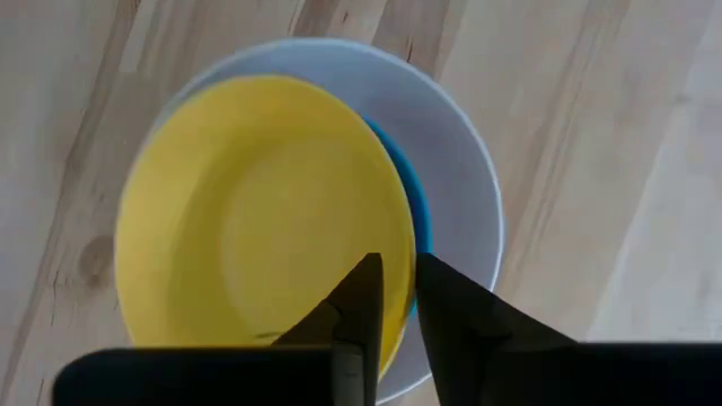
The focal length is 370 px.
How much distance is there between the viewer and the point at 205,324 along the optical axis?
150 millimetres

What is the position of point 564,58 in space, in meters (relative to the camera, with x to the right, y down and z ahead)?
(0.121, -0.088, 0.217)

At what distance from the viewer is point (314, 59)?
16.1cm

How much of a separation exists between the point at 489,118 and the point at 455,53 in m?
0.04

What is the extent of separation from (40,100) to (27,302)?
0.393ft

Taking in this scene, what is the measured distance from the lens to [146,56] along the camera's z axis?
8.42 inches

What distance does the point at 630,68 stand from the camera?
0.716ft

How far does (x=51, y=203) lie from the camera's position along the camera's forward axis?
0.21 metres

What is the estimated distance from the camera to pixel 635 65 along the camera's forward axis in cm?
21.8

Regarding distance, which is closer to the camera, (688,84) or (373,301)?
(373,301)

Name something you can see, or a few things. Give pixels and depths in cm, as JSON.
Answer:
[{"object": "yellow bowl", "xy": [260, 214], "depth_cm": 15.0}]

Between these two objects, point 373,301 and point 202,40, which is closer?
point 373,301

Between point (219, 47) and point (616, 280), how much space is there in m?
0.28

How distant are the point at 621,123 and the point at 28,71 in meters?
0.35

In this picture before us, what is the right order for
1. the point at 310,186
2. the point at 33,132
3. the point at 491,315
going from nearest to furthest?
the point at 491,315 < the point at 310,186 < the point at 33,132

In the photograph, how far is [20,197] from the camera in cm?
21.4

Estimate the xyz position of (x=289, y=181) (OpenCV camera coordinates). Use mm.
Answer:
(-29, -9, 144)

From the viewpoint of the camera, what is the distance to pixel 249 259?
15.2 centimetres
